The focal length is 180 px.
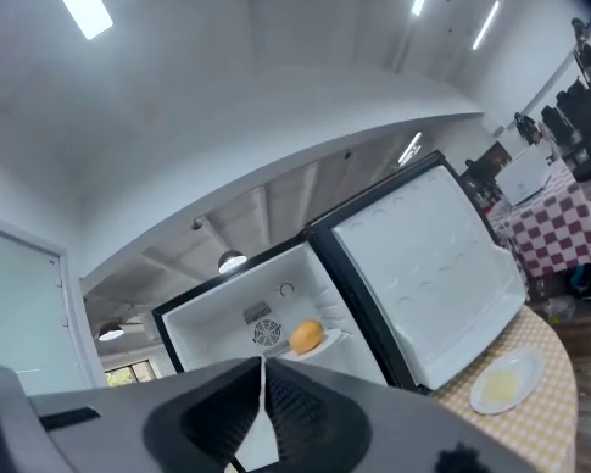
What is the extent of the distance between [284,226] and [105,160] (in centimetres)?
433.9

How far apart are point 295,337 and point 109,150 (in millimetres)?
2605

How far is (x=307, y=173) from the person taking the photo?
401.4 centimetres

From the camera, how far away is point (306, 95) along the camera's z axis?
1947 mm

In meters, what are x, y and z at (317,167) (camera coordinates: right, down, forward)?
(0.483, -1.465, 3.922)

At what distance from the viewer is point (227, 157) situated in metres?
1.484

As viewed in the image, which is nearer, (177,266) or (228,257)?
(228,257)

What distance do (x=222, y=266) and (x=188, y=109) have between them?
2.096 m

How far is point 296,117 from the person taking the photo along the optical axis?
1.753 m

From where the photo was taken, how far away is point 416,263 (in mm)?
345

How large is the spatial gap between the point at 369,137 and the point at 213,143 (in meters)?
1.591

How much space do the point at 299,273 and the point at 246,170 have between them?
3.848 feet

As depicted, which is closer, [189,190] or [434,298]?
[434,298]

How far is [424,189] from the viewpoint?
1.292 ft

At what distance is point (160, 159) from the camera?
1.453m

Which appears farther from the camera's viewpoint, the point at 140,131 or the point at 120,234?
the point at 140,131

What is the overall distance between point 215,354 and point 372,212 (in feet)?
1.900

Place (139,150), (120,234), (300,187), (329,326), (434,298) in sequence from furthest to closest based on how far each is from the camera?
(300,187) → (139,150) → (120,234) → (329,326) → (434,298)

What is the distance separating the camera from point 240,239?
4434 mm

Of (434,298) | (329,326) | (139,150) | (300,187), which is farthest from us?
(300,187)

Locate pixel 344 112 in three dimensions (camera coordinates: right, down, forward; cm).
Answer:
(55.2, -133.8, 186.2)

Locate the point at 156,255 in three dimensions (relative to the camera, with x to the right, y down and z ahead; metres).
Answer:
(-2.711, 0.298, 2.982)

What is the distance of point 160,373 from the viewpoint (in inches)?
155.94
